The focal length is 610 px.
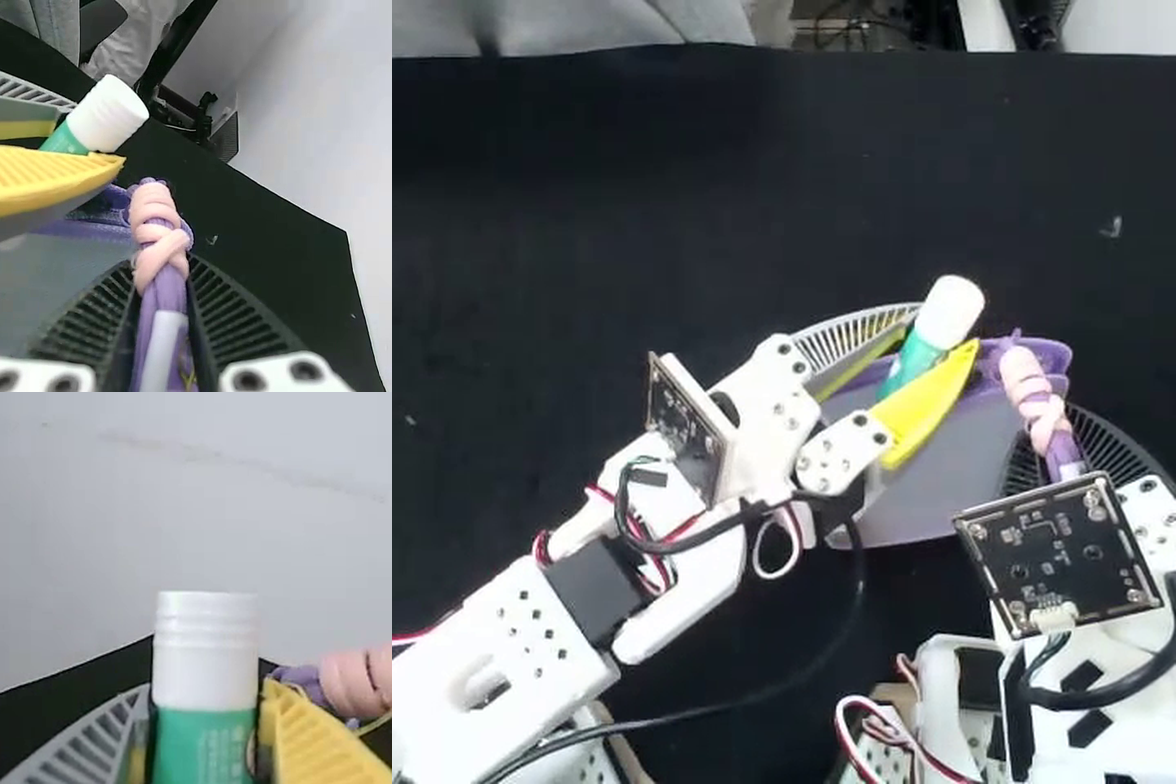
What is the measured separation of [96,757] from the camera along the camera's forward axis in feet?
0.317

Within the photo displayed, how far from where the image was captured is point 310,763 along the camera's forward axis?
0.092m

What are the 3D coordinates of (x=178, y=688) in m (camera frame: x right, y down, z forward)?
(-0.003, 0.018, 0.112)

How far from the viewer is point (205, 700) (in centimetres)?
11.1

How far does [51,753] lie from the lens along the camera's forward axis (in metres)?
0.095

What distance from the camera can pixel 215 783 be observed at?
10.9cm

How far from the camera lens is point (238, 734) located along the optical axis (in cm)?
11.1

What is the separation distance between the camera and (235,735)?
111 millimetres

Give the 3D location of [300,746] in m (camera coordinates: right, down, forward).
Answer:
(0.016, 0.024, 0.097)

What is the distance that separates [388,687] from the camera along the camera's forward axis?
126 mm

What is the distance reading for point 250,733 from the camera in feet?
0.370

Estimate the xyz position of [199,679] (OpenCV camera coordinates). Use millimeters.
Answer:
(1, 16, 111)
